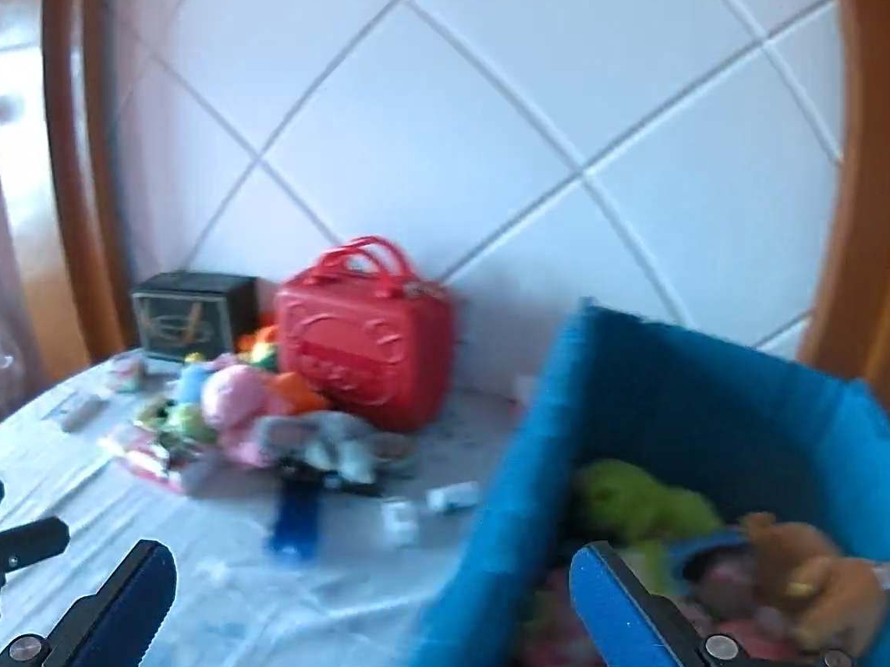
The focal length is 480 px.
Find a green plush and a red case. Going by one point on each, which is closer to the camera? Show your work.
Green plush: at (623, 503), depth ≈ 47.8 cm
Red case: at (367, 338), depth ≈ 70.8 cm
Comparison: 47.8 < 70.8
Closer: green plush
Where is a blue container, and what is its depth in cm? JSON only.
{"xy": [749, 429], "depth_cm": 45.9}
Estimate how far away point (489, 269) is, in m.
0.786
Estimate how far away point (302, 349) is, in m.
0.757
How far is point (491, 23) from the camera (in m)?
0.564
